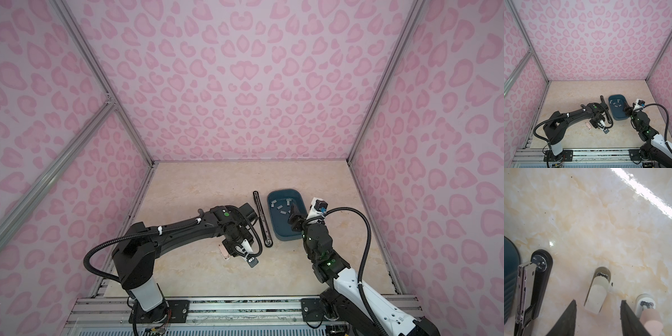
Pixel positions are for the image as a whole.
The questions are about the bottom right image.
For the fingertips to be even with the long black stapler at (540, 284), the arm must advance 6.8 cm.
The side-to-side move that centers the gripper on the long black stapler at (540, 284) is 10.4 cm to the left.
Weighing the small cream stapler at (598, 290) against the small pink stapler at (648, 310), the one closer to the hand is the small cream stapler.
